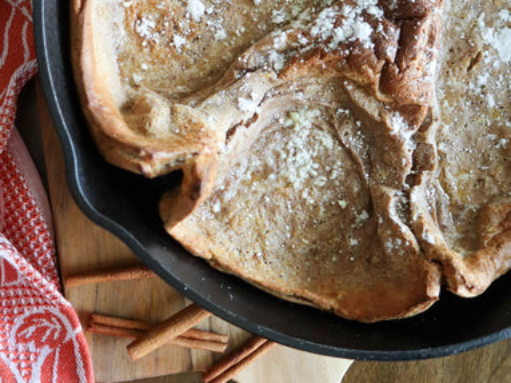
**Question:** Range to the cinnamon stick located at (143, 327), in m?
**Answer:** 0.664

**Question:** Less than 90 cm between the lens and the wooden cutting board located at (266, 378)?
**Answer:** Yes

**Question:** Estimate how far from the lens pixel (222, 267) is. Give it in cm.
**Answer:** 60.9

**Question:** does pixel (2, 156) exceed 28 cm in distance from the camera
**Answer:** Yes

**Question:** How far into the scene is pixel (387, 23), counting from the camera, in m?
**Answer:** 0.596

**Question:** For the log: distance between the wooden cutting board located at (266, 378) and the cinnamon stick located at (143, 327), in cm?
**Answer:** 7.4

